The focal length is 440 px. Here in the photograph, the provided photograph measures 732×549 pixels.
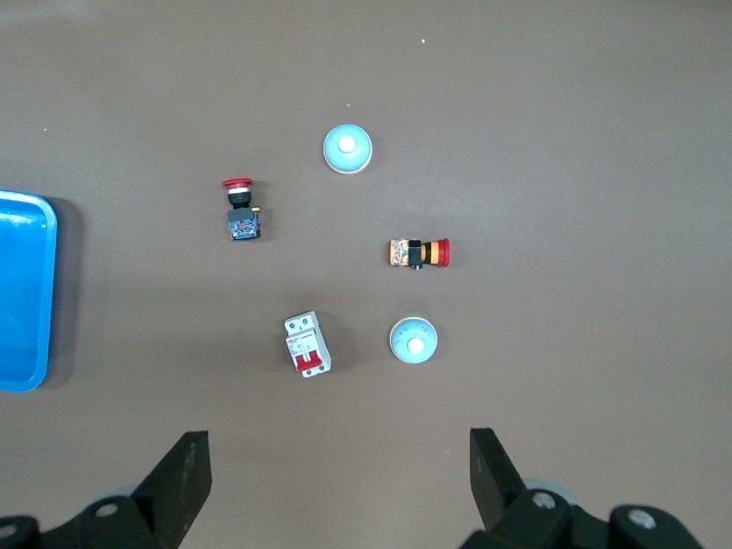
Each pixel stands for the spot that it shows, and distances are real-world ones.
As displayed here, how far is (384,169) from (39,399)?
0.577 m

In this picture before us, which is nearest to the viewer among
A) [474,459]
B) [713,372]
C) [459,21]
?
[474,459]

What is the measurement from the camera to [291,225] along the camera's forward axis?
23.42 inches

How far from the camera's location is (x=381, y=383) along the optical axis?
0.612 meters

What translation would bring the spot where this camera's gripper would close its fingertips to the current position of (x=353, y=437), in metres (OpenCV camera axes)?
(-0.010, 0.166, 0.455)

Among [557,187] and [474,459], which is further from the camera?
[557,187]

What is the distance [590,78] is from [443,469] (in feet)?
1.859

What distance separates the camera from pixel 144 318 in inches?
23.81

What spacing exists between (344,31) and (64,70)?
0.373 meters

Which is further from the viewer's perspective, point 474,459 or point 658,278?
point 658,278

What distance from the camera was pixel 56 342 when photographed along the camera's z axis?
608mm

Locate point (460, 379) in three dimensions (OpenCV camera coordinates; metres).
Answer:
(0.127, 0.142, 0.612)

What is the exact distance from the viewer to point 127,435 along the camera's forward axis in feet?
2.029

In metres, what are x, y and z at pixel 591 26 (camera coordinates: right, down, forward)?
(0.291, -0.325, 0.571)

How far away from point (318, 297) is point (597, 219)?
0.391 m

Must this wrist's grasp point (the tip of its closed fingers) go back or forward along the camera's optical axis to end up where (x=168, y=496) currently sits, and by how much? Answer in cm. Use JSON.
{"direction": "back", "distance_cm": 4.6}

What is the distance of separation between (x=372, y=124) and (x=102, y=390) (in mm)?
523

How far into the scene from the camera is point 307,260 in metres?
0.599

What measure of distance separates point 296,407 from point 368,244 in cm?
24.8

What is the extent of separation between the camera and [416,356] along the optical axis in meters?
0.572

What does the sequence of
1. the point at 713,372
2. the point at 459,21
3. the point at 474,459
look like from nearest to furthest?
the point at 474,459 → the point at 459,21 → the point at 713,372

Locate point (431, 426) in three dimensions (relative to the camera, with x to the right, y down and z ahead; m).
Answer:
(0.088, 0.209, 0.617)

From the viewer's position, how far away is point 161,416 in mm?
616

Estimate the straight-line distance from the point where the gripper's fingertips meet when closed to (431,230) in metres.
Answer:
0.458

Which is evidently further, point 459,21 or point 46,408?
point 46,408

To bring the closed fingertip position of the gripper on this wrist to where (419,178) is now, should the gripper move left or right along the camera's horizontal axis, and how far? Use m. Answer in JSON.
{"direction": "right", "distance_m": 0.078}

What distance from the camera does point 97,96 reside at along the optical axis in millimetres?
581
